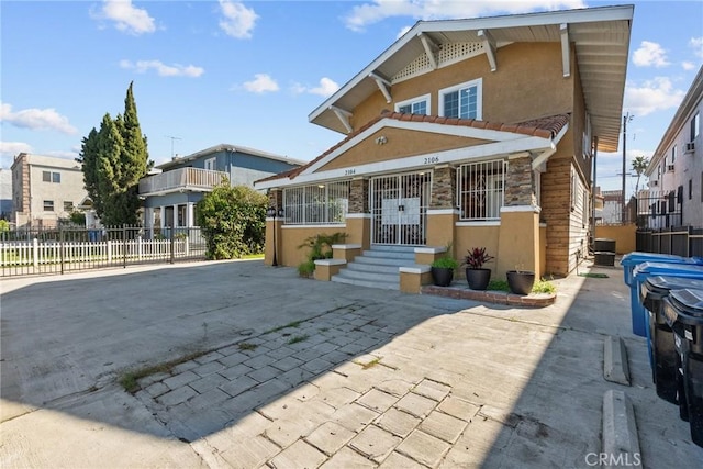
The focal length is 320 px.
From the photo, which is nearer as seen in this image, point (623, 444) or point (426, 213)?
point (623, 444)

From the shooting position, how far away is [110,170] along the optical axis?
2284cm

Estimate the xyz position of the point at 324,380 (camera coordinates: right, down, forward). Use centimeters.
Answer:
(-27, 148, 328)

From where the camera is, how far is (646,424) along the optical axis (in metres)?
2.52

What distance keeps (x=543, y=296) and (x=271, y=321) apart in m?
5.17

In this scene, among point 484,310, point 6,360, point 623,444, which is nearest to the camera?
point 623,444

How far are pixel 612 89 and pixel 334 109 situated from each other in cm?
1001

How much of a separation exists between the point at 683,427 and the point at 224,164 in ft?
79.2

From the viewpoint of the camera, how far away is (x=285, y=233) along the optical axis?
12789 mm

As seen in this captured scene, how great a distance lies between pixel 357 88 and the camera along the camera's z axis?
12633mm

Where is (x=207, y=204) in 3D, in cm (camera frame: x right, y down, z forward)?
(-702, -144, 1574)

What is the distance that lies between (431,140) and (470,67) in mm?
4012

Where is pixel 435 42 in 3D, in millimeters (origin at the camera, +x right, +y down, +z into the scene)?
(2773, -6344, 10688)

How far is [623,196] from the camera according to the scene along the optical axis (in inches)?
1039

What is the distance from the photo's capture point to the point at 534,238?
7012 mm

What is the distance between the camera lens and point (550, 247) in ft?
29.8

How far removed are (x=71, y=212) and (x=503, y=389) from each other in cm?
4413

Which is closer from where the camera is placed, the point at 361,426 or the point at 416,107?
the point at 361,426

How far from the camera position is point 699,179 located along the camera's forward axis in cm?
1316

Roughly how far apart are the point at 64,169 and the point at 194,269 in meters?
35.7

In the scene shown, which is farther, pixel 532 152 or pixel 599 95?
pixel 599 95

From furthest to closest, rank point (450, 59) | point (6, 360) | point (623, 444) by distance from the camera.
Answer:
point (450, 59)
point (6, 360)
point (623, 444)

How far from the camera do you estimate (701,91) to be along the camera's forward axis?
1281 centimetres
